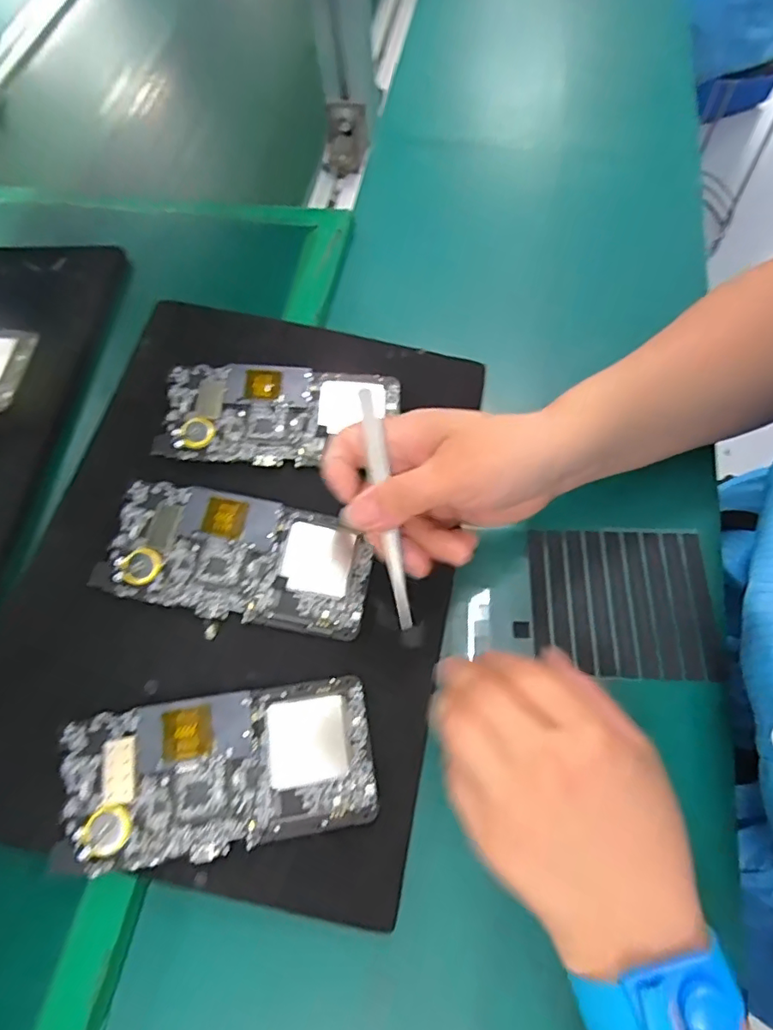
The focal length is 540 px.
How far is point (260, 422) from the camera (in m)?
0.357
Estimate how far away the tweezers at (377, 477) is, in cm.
27.7
